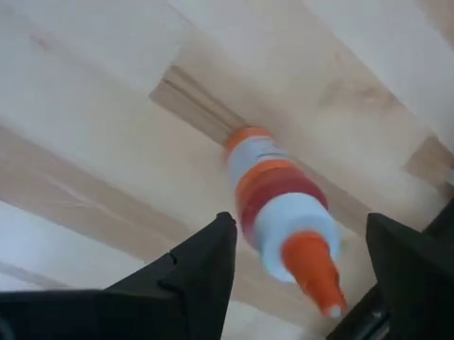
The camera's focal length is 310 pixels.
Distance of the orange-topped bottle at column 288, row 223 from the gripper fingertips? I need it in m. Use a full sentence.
The gap from the gripper tips to the orange-topped bottle at column 288, row 223 is around 0.017m.
